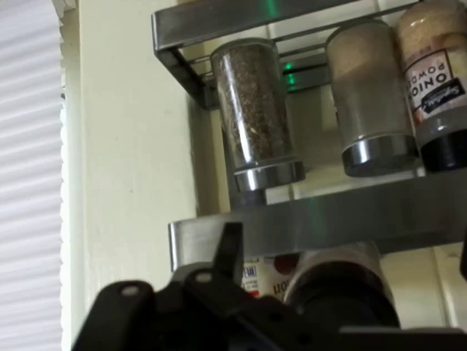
At its longest, the jar at (245, 58) measures roughly 89 mm.
The range from the camera to the jar at (245, 58) is 243 mm.
A grasp on the jar at (245, 58) requires a jaw opening of about 40 mm.
